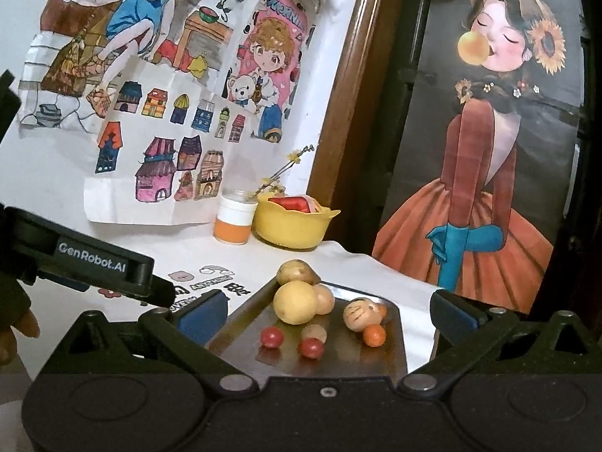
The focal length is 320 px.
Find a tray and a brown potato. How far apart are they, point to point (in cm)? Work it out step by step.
Tray: at (242, 325), depth ~ 33.8 cm
Brown potato: at (295, 269), depth ~ 46.6 cm
Difference in the image plane ~ 6.7 cm
Depth difference = 46.6 - 33.8 = 12.8 cm
Straight-line distance = sqrt(difference in the image plane**2 + depth difference**2) = sqrt(6.7**2 + 12.8**2) = 14.4 cm
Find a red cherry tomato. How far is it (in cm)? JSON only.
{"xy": [311, 347], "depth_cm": 31.2}
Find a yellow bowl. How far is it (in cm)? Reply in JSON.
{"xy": [288, 230], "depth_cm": 67.9}
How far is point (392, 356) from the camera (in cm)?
33.8
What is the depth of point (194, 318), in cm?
10.0
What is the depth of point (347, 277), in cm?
62.8
